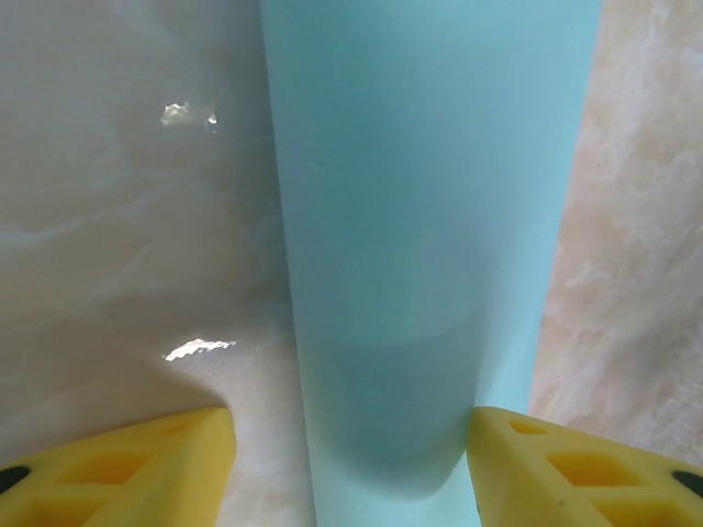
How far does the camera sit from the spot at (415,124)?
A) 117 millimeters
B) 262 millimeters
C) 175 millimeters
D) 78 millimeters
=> D) 78 millimeters
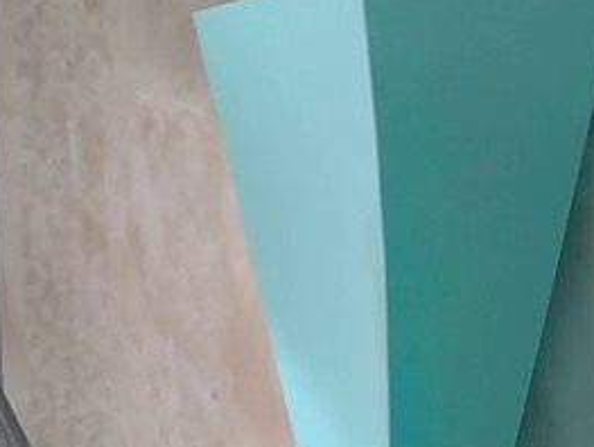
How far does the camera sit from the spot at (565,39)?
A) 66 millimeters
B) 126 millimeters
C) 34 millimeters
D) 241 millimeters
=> B) 126 millimeters
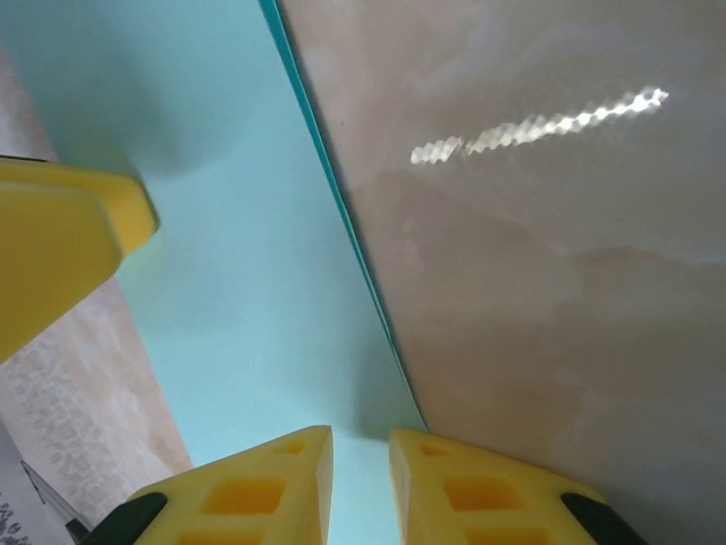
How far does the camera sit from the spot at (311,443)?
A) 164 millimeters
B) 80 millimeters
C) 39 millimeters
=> B) 80 millimeters
